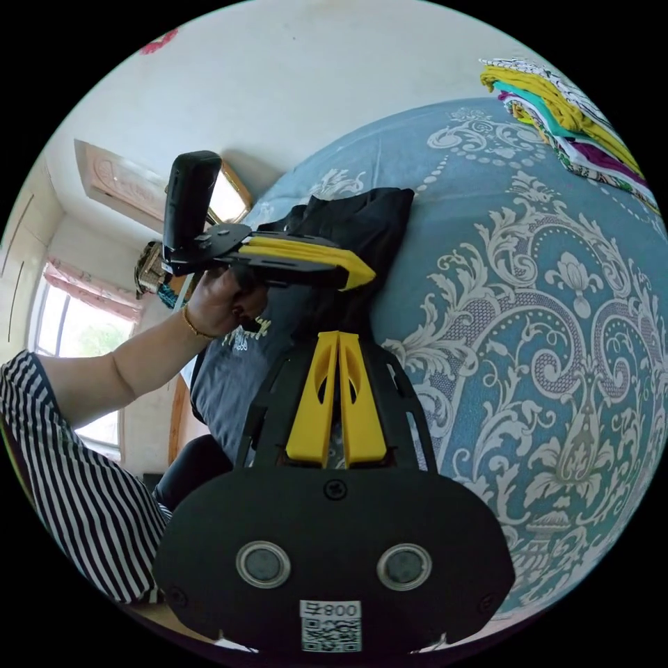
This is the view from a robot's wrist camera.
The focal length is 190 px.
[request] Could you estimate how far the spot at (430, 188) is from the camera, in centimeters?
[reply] 21.2 cm
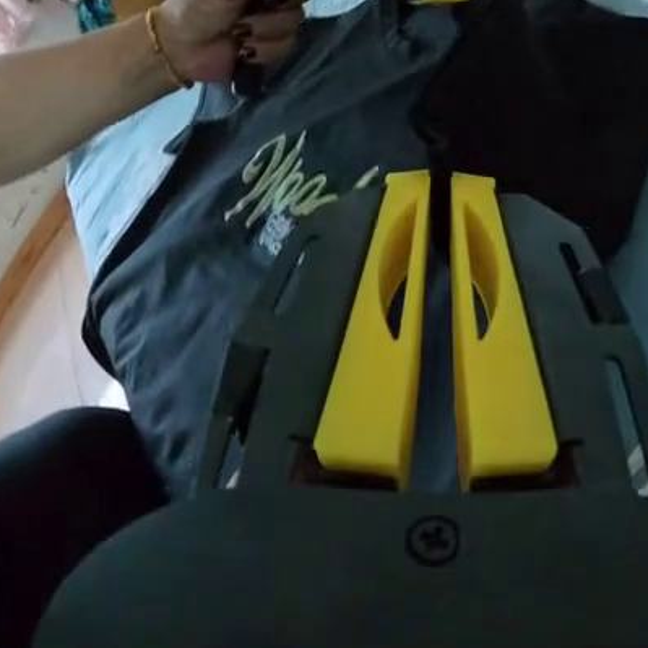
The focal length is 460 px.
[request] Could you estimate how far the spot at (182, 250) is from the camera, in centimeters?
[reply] 49.0 cm
